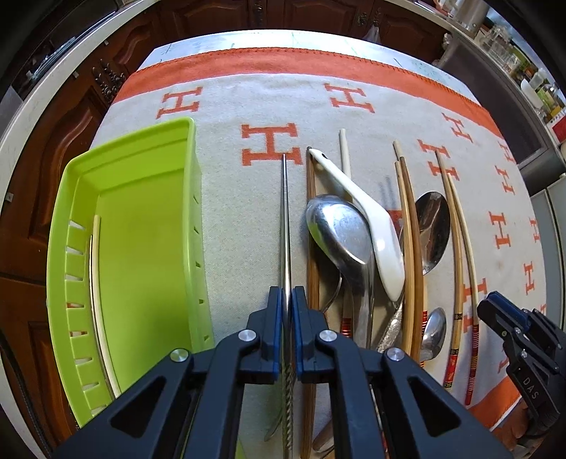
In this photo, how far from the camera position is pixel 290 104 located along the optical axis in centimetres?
17.6

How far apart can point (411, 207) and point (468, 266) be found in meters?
0.099

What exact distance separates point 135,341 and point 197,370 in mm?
95

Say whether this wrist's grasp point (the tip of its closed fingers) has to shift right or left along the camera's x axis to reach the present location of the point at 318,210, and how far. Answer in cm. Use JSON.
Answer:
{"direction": "right", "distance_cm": 2.3}

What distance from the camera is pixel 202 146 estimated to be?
0.159 meters

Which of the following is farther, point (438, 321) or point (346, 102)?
point (346, 102)

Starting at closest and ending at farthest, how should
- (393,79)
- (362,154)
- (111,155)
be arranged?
(111,155) → (362,154) → (393,79)

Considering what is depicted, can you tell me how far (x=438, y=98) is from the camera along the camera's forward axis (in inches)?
8.37

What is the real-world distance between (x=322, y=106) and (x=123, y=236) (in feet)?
0.680

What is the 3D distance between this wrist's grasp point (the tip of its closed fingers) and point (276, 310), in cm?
3.4

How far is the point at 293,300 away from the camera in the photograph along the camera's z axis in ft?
0.348

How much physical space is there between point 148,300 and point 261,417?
11.1cm

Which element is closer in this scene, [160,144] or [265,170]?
[160,144]

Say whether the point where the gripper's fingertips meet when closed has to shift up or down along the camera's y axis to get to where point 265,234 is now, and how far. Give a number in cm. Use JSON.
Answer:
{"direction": "up", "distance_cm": 3.8}

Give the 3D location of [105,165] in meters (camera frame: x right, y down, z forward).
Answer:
(-0.135, -0.057, 0.118)

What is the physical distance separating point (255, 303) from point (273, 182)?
0.278 ft

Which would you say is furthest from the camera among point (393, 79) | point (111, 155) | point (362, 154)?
point (393, 79)

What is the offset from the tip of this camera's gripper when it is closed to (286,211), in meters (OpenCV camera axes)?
(0.003, -0.054, 0.016)

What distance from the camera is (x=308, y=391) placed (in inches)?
4.59

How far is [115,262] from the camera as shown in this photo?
12.8 cm

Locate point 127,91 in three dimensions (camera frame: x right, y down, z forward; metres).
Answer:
(-0.203, -0.195, 0.181)

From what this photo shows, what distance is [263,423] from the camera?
10.9 centimetres

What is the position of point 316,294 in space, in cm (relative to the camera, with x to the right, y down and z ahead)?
(2.2, 3.4, 13.2)

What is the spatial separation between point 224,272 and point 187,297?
50 mm

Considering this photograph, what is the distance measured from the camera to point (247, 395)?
0.377ft

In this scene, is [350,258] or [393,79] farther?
[393,79]

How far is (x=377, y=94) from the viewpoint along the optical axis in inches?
7.58
